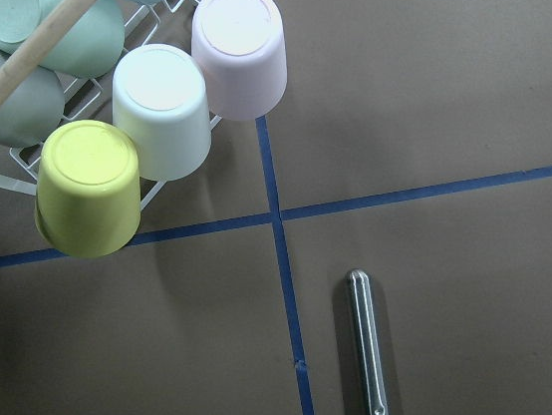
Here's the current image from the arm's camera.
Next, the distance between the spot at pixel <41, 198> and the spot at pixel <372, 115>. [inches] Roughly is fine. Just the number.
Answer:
12
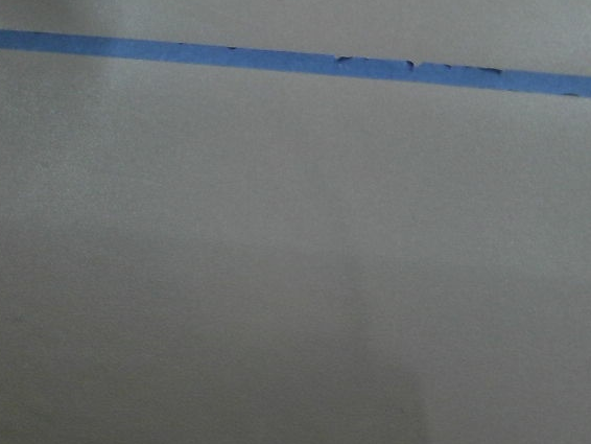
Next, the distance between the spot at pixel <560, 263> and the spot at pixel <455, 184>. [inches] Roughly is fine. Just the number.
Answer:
2
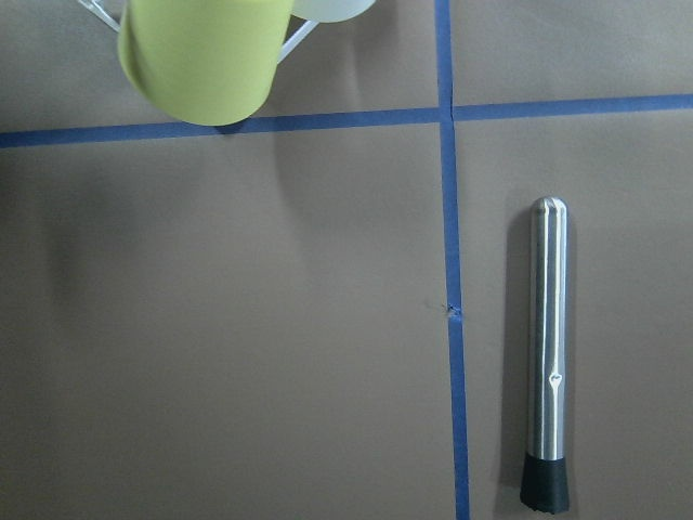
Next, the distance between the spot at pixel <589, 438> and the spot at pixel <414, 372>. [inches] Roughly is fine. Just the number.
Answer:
5
